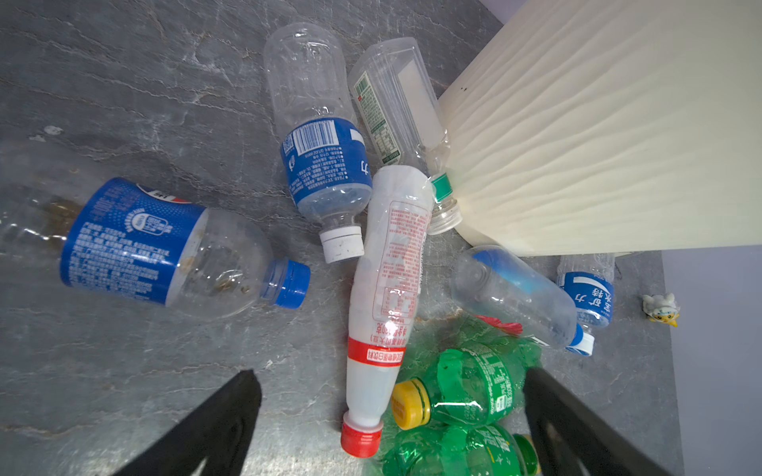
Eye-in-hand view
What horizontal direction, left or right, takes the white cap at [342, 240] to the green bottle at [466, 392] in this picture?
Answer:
Right.
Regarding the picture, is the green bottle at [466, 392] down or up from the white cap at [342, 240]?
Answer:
Down.
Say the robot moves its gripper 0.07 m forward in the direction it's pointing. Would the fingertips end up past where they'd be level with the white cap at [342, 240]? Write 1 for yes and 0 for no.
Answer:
0
